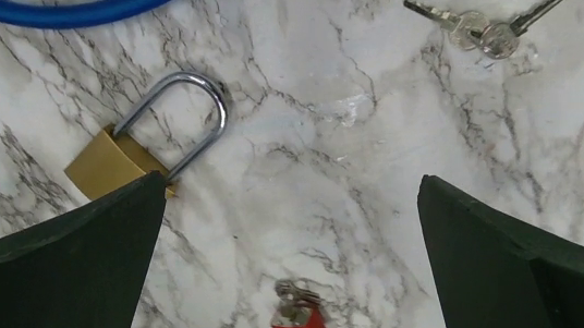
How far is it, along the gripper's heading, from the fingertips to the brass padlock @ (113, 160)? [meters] Approx. 0.068 m
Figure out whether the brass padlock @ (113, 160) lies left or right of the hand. Left
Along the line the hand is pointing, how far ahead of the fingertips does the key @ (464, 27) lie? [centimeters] Approx. 9.5 cm
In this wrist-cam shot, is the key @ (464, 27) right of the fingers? Yes
